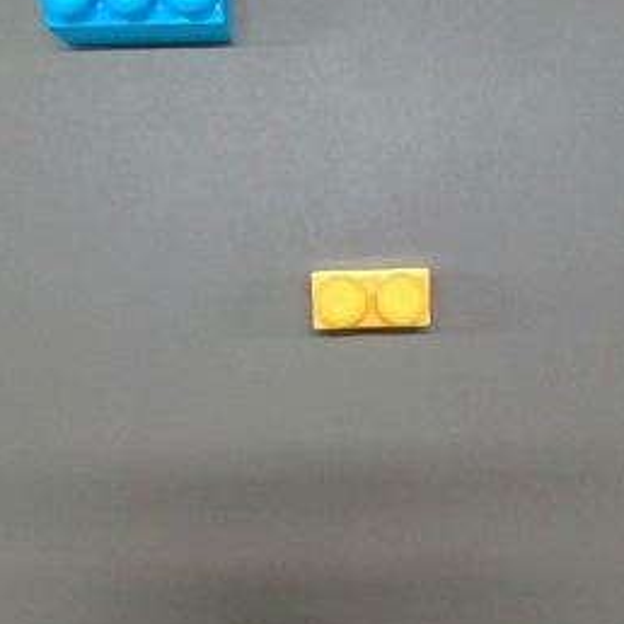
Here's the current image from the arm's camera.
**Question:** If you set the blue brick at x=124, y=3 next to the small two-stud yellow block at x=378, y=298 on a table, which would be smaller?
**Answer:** The small two-stud yellow block.

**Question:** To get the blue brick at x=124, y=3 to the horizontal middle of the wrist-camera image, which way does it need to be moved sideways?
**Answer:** Right.

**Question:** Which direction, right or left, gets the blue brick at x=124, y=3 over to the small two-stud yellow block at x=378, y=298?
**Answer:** Right.

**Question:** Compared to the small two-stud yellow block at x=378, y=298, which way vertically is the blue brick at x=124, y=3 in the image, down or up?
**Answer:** Up.

